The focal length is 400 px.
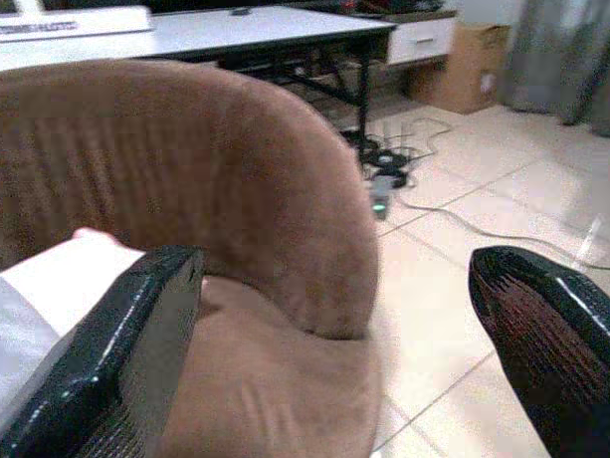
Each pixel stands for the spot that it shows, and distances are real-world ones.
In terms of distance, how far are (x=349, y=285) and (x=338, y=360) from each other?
11.9 centimetres

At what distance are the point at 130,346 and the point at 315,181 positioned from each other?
0.51 metres

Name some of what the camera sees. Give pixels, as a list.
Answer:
- tiled floor [505, 188]

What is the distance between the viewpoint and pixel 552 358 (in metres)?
0.07

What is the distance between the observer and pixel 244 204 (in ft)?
2.11

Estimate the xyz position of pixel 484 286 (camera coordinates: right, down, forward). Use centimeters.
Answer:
(4.2, 1.3, 9.5)

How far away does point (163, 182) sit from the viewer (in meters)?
0.68

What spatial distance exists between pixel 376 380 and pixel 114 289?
0.57m

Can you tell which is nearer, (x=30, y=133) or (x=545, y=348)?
(x=545, y=348)

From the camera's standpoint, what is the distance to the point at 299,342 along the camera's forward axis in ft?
1.98

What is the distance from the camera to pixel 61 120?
660 mm

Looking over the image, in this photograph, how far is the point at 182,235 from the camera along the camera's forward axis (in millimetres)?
705

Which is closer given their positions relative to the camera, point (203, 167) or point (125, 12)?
point (203, 167)

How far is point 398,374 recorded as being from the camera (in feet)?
3.15

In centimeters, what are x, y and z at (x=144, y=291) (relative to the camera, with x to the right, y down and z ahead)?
(-2.9, 1.1, 7.2)

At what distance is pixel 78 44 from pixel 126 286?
3.634 feet

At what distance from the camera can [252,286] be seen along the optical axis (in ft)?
2.27

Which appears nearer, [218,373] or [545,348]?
[545,348]
